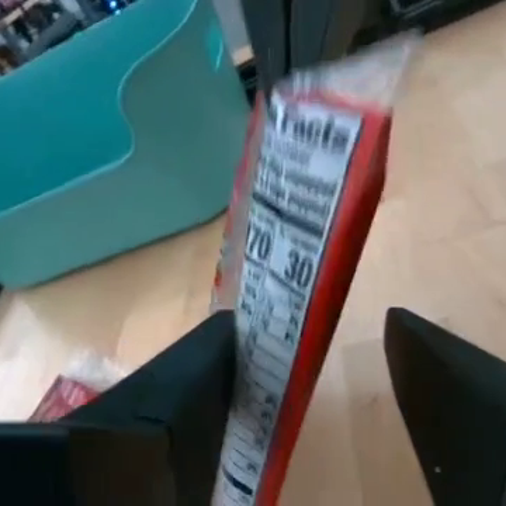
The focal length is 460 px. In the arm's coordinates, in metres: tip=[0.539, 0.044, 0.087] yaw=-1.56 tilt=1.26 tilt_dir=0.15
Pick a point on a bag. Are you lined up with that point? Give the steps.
Bag: pixel (302, 211)
Where the gripper would land if lowered vertically: (312, 336)
Gap right in the image ≈ 0.013 m (as if seen from straight overhead; perspective puts the point's pixel left of the landing spot)
Gap up in the image ≈ -0.004 m
Image right, in the arm's axes = (cos(yaw), sin(yaw)) = (cos(-1.56), sin(-1.56)) = (0.011, -1.000)
Image up, in the arm's axes = (-sin(yaw), cos(yaw)) = (1.000, 0.011)
Move = gap right × image right + gap up × image up = 0.013 × (0.011, -1.000) + (-0.004) × (1.000, 0.011) = (-0.004, -0.013) m
Goal = tip + move = (0.539, 0.044) + (-0.004, -0.013) = (0.535, 0.031) m
Distance to move = √((-0.004)² + (-0.013)²) = 0.014 m
Lined up (within 0.02 m)? 0.014 < 0.02, so yes
